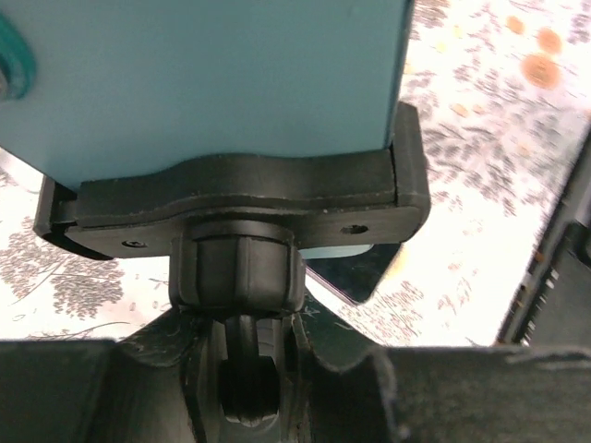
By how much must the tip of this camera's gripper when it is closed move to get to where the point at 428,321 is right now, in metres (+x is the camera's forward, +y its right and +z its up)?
(0.164, 0.116, -0.056)

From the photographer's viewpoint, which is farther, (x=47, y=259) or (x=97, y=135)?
(x=47, y=259)

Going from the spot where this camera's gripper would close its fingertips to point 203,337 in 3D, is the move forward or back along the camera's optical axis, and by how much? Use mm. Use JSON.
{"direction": "back", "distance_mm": 69}

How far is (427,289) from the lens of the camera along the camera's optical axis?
319 mm

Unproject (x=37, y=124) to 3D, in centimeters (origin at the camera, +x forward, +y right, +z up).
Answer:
(6.8, -4.7, 1.8)

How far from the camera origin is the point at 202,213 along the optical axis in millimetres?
81

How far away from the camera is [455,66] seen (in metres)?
0.39

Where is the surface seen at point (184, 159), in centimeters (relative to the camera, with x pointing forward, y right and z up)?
(8.3, -2.4, 1.3)

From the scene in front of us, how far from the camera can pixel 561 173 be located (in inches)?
14.93

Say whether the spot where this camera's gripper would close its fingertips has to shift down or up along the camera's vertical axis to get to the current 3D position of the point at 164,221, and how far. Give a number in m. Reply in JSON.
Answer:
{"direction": "up", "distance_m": 0.020}

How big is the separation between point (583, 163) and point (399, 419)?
1.459 feet

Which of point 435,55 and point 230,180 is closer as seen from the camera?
point 230,180

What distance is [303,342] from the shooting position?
0.08 m

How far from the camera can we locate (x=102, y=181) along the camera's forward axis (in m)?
0.09

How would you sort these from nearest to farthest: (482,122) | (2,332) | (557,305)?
(2,332)
(557,305)
(482,122)

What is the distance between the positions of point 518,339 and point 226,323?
307 millimetres

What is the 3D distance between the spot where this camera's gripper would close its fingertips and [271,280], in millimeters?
60

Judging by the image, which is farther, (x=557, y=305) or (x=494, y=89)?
(x=494, y=89)

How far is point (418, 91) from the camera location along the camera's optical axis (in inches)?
14.67

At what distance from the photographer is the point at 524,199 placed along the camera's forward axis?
1.190 feet

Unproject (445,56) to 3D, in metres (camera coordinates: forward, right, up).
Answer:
(0.391, 0.142, 0.157)

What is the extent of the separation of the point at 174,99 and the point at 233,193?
22 mm

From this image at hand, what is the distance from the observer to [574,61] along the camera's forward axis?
1.389 ft

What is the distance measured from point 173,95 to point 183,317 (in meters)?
0.05

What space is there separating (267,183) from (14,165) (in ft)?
0.91

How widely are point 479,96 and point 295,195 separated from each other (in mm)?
368

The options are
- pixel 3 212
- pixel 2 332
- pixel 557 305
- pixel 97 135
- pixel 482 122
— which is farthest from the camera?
pixel 482 122
